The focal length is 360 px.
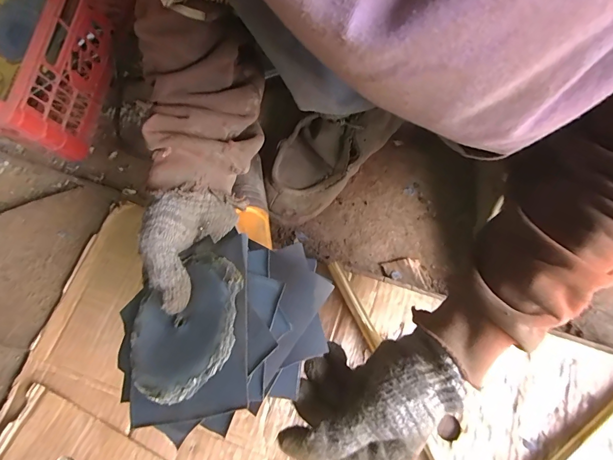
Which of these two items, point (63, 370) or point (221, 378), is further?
point (63, 370)

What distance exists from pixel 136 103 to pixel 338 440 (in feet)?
1.839

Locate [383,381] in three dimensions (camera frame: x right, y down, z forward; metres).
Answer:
(0.059, 0.117, 0.281)

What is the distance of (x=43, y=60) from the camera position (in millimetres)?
452

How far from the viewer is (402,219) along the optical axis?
1.758 ft

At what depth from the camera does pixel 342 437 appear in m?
0.275

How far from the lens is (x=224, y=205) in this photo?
0.358 metres

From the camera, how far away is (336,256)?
1.685 ft

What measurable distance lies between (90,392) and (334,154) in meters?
0.408

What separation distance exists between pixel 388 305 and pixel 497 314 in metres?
0.176

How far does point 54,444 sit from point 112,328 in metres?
0.126

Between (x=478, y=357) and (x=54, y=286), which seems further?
(x=54, y=286)

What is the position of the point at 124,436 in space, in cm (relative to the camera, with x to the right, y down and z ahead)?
(-19.6, 22.3, 39.2)

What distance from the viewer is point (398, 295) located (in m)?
0.447

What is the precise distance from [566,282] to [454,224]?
281 mm

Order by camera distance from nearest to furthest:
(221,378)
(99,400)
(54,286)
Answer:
(221,378)
(99,400)
(54,286)

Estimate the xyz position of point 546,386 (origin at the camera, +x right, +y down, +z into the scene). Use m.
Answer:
(0.273, 0.178, 0.413)

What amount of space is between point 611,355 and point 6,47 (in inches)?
36.87

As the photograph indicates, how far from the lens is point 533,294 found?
27.5 cm

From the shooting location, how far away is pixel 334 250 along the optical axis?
517 mm

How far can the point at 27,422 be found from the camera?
398 millimetres

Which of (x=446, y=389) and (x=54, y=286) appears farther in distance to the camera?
(x=54, y=286)

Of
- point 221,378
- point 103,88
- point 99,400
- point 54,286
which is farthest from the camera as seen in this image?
point 103,88
